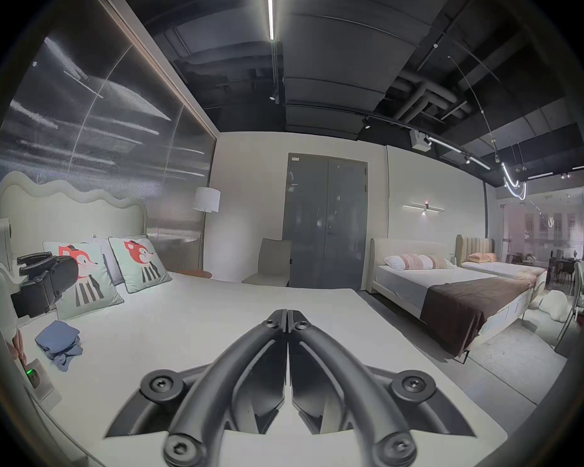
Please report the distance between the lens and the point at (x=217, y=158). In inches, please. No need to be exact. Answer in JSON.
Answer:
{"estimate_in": 115}
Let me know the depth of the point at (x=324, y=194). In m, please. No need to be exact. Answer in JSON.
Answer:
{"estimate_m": 2.97}
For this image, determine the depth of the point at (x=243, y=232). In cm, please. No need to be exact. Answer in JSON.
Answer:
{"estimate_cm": 290}
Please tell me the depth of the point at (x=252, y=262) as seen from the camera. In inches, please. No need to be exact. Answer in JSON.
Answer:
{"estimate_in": 114}
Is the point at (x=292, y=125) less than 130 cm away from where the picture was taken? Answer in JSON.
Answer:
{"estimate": false}
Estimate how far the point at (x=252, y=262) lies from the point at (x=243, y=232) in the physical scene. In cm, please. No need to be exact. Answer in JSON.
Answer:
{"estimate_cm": 52}
